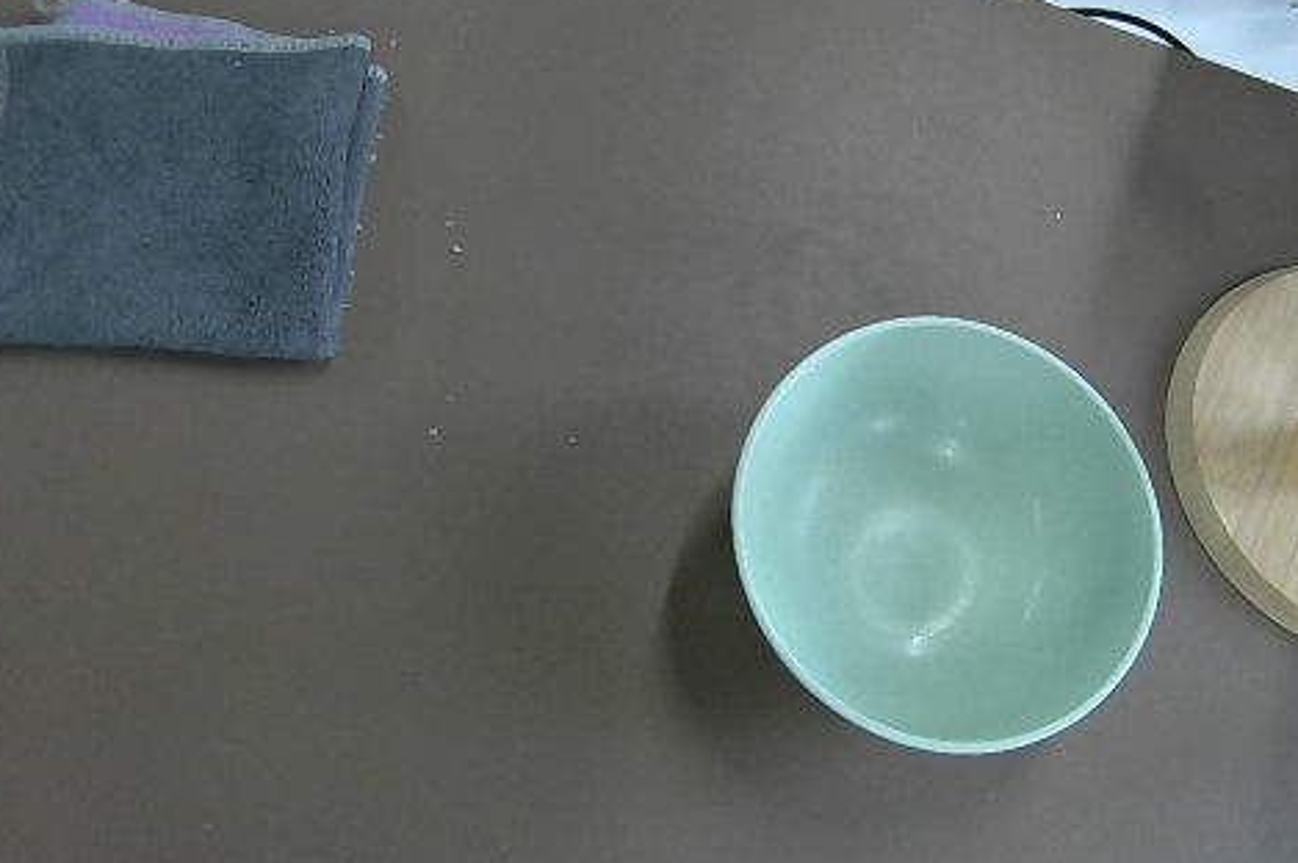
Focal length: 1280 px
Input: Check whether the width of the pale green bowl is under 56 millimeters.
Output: no
